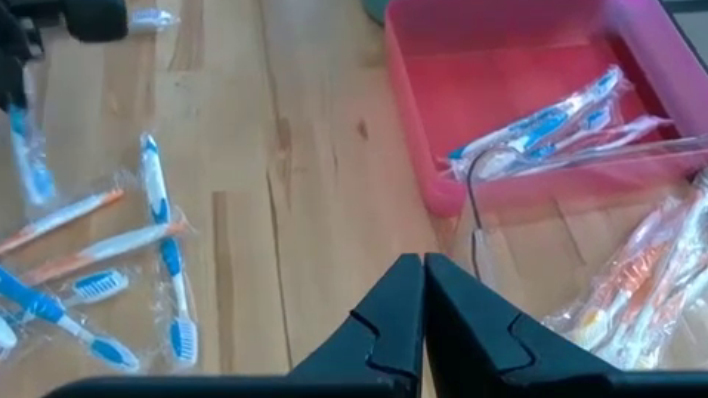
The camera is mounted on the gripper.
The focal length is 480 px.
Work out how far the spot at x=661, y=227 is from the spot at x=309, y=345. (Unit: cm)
Roughly 28.5 cm.
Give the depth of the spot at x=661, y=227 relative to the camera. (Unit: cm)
Roughly 36.3 cm.
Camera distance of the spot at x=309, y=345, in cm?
Roughly 32.7 cm.
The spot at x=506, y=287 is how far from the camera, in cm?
Roughly 35.1 cm.
